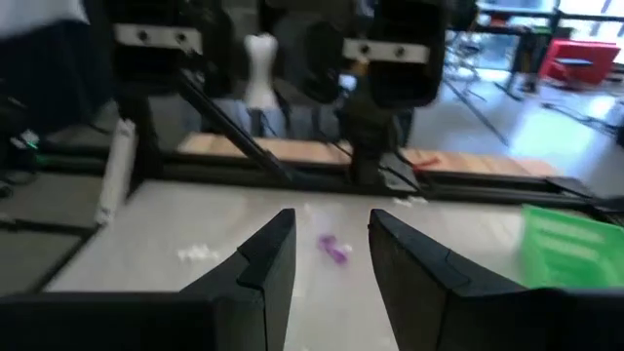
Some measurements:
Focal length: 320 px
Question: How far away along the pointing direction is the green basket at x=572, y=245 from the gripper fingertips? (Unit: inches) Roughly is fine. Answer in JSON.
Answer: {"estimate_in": 10}

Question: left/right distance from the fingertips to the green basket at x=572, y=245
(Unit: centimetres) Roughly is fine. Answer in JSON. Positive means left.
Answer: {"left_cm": -33}

